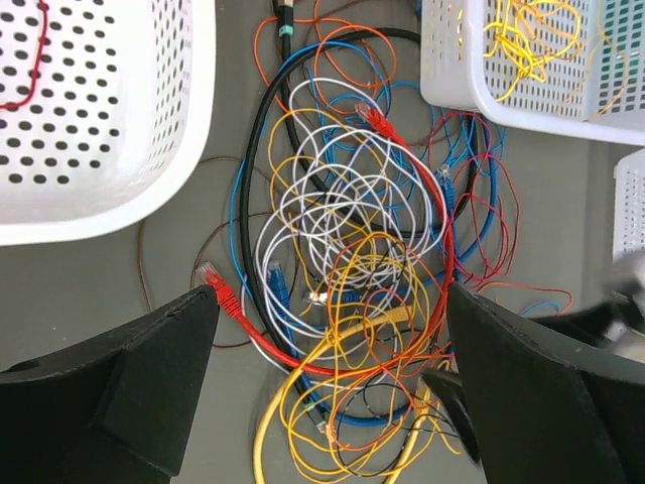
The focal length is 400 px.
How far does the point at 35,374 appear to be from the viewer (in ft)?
0.21

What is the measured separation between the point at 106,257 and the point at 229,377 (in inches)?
4.84

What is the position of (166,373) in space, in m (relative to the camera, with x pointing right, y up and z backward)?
(-0.043, -0.035, -0.104)

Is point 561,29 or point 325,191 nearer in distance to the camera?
point 325,191

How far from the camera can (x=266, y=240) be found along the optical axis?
1.017 ft

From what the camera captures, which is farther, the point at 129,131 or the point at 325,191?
the point at 325,191

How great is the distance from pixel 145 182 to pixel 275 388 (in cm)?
18.9

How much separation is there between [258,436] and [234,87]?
267mm

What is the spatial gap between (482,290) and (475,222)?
0.248ft

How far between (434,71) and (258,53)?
15.2 cm

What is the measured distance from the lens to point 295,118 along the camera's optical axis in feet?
0.99

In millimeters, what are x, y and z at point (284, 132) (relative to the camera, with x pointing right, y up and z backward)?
(-35, 89, -320)

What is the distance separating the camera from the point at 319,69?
1.097ft

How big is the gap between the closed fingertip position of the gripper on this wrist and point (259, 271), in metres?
0.16

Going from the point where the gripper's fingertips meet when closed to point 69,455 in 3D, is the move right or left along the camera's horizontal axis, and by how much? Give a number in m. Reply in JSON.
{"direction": "left", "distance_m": 0.046}

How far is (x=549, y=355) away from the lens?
0.08 meters

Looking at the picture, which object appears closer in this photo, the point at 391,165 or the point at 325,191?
the point at 325,191

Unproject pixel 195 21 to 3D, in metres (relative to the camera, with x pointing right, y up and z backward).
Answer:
(-0.070, 0.116, -0.206)

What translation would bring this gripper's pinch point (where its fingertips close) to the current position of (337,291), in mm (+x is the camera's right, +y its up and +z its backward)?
(7, -22, -184)

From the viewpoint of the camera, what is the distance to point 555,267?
490 mm

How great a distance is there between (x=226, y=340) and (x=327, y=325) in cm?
8.4

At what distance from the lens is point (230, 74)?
0.985 feet

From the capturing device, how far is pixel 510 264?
1.474 feet

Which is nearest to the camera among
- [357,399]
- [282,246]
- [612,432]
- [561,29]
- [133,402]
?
[612,432]

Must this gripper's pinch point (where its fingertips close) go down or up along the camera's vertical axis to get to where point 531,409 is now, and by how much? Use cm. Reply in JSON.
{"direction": "down", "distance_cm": 1.7}

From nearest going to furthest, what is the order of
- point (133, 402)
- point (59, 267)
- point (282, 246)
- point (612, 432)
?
point (612, 432) < point (133, 402) < point (59, 267) < point (282, 246)

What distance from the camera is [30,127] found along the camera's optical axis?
0.777 feet
